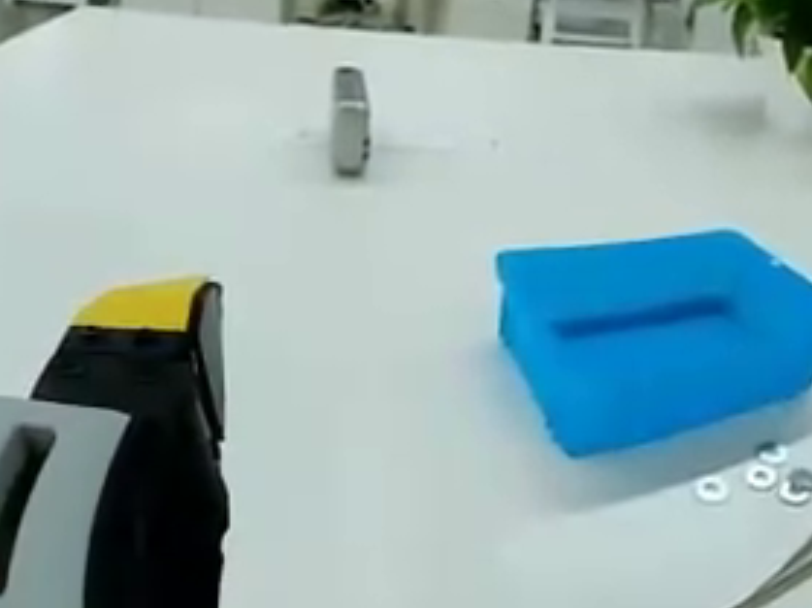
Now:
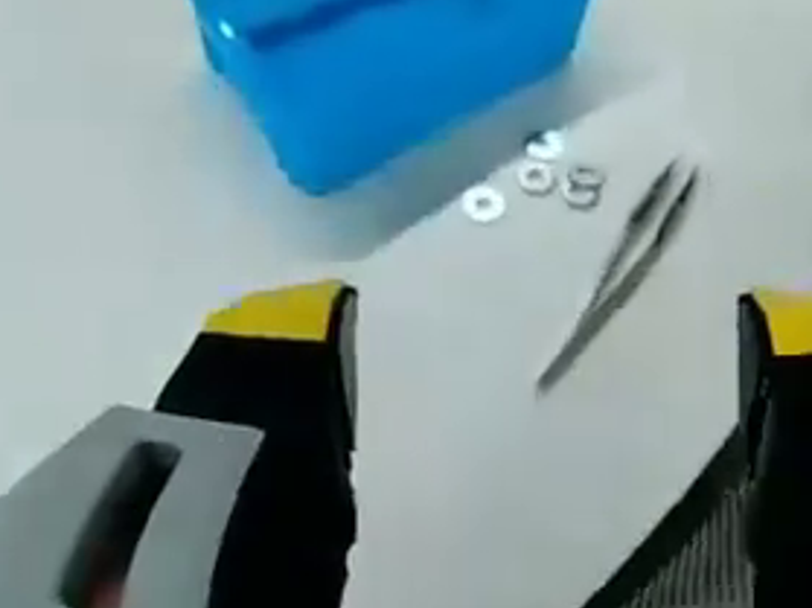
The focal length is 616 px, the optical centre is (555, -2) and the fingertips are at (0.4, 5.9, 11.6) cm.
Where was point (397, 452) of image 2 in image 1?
out of view
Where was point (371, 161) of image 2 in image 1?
[626, 440]
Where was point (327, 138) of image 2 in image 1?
[595, 415]
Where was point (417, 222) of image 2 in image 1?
[654, 492]
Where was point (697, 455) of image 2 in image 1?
out of view
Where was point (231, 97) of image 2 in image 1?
[512, 367]
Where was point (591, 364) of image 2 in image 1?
out of view
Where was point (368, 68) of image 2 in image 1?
[637, 372]
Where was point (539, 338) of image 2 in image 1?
[728, 595]
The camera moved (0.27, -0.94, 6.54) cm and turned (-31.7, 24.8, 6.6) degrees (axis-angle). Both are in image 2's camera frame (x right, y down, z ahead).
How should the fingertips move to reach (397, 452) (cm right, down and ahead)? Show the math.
Same point in image 1: out of view, so can't triangulate
Depth ~ 14.3 cm
Right of the camera ~ -4.7 cm
Down from the camera ~ 13.6 cm
From the fingertips = (right, down, depth) - fingertips = (-4.7, 13.6, 14.3) - (0.4, 5.9, 11.6) = (-5.1, 7.7, 2.7) cm
Between the fingers? no
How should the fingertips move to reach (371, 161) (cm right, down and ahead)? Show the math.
Same point in image 1: (626, 440)
Lens distortion: too large to triangulate
Depth ~ 22.7 cm
Right of the camera ~ -7.2 cm
Down from the camera ~ 6.4 cm
From the fingertips = (right, down, depth) - fingertips = (-7.2, 6.4, 22.7) - (0.4, 5.9, 11.6) = (-7.6, 0.5, 11.1) cm
Between the fingers? no
